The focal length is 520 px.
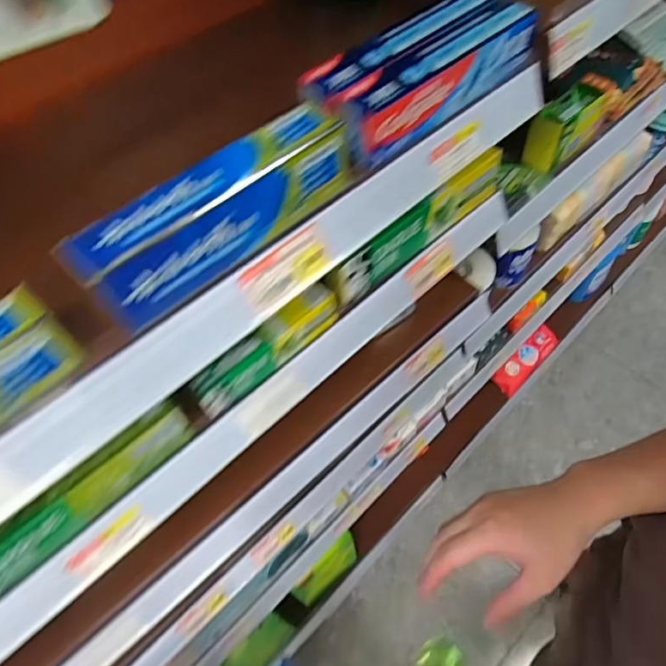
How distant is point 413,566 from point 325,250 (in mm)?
1361

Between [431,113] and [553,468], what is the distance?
141.9cm

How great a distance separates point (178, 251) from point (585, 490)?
36.6 cm

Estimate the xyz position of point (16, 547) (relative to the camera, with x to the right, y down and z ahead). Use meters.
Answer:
(-0.225, 0.153, 0.378)

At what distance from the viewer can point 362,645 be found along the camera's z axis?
1.385 meters

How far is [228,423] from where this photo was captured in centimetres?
46.5

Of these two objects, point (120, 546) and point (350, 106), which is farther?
point (120, 546)

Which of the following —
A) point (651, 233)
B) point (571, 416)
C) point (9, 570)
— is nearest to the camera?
point (9, 570)

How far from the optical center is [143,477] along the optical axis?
432 mm

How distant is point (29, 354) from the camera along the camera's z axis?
291 mm

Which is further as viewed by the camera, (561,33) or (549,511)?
(561,33)

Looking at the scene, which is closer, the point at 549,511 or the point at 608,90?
the point at 549,511

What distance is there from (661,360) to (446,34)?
1.652 metres

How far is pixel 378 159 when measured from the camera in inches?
15.84

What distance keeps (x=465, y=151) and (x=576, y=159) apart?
0.398 m

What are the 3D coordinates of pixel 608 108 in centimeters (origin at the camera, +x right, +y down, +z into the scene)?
(40.5, -32.9, 74.6)

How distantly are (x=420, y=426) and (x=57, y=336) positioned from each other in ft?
2.958

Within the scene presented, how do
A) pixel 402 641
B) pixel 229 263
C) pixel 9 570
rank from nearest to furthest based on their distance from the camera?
pixel 229 263
pixel 9 570
pixel 402 641

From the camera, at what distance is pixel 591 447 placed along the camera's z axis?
1567 mm

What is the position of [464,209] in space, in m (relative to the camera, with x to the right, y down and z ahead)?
(0.148, -0.138, 0.575)

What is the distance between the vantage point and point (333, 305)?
0.494 meters

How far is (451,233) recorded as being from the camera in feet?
1.859

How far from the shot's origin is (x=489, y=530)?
16.45 inches
